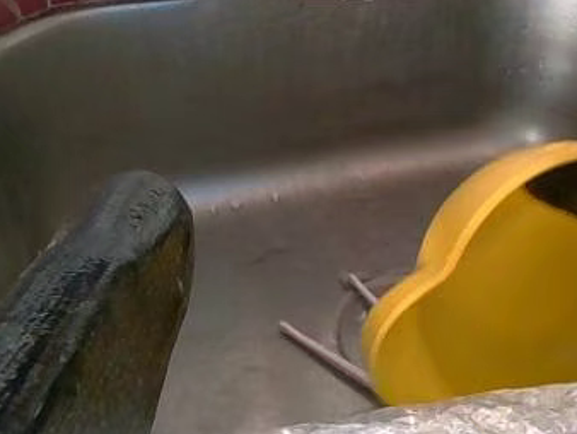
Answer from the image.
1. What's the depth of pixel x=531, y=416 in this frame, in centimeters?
Pixel x=531, y=416 sits about 11.6 cm away.
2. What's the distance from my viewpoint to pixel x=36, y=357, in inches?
Depth: 2.6 in.
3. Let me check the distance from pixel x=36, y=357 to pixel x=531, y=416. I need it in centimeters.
roughly 8.5 cm
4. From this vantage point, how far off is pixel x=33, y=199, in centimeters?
Approximately 37.1 cm.
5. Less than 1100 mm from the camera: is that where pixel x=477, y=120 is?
yep
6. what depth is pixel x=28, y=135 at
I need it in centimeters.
Maybe 36.4 cm.
